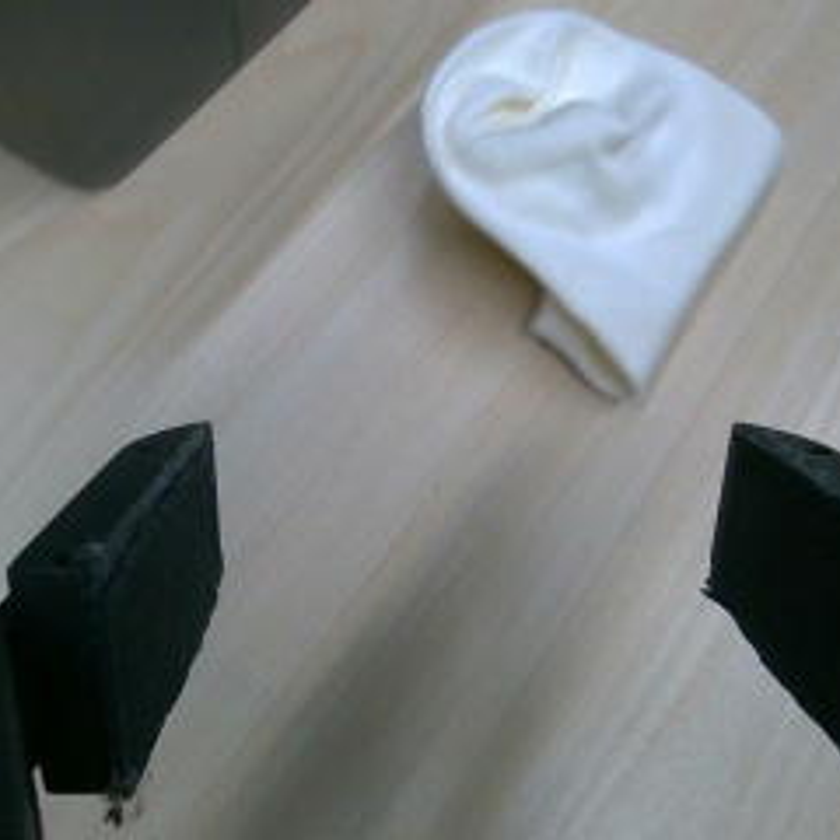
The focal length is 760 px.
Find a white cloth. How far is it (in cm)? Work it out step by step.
Position in the image: (600, 152)
Endpoints: (428, 93), (711, 266)
Apparent size = sqrt((711 - 428)^2 + (266 - 93)^2) = 332 px
Real size: about 7.9 cm
Depth = focal length * real size / apparent size = 760 * 7.9 / 332 = 18.1 cm
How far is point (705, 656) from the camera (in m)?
0.16
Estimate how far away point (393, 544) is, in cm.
16.4
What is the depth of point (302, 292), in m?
0.18
